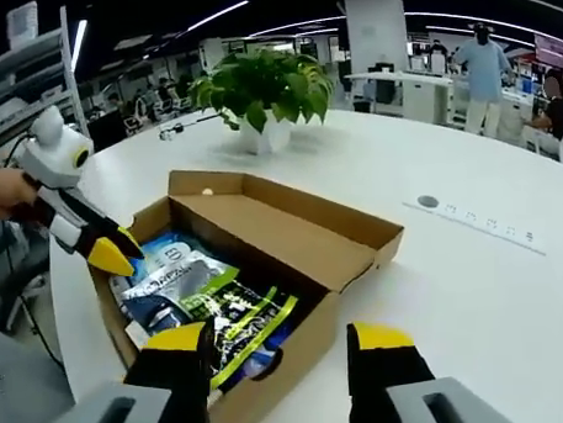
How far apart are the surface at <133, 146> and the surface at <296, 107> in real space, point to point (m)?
Roughly 0.99 metres
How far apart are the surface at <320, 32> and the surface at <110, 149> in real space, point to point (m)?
Roughly 5.78 metres
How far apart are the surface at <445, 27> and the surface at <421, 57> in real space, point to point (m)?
Roughly 1.55 metres
